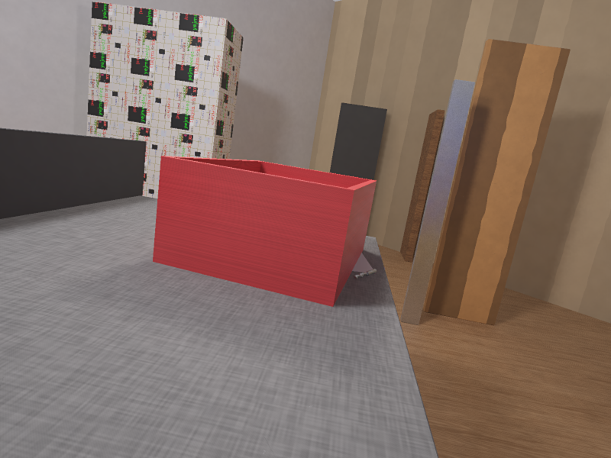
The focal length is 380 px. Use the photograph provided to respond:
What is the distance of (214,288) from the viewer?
541 millimetres

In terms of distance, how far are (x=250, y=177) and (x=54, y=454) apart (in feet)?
1.26

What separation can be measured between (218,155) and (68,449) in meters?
2.50

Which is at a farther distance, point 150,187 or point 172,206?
point 150,187

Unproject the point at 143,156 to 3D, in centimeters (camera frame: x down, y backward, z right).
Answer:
(-22.2, -115.1, -49.2)

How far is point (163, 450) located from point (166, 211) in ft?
1.30

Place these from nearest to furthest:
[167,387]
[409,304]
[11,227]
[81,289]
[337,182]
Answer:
1. [167,387]
2. [81,289]
3. [11,227]
4. [337,182]
5. [409,304]

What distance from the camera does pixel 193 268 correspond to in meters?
0.59

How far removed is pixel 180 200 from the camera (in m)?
0.58

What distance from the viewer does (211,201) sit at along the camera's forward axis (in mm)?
567

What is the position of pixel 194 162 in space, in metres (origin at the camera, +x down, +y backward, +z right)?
(-0.099, -0.565, -0.166)

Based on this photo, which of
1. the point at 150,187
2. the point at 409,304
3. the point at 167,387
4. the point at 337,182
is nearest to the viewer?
the point at 167,387

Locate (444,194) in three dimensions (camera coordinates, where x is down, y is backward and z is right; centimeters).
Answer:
(-17.5, -190.1, 69.7)

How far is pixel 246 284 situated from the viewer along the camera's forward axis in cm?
57.4

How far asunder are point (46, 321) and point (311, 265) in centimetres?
31.8

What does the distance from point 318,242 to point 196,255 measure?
197 millimetres

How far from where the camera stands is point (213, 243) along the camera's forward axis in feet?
1.89

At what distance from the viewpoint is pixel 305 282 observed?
21.60 inches

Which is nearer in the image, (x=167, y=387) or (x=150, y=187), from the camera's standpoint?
(x=167, y=387)

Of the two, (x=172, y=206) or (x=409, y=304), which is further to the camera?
(x=409, y=304)

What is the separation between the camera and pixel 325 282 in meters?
0.54

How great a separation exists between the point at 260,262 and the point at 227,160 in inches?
11.54

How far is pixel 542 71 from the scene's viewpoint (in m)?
1.94
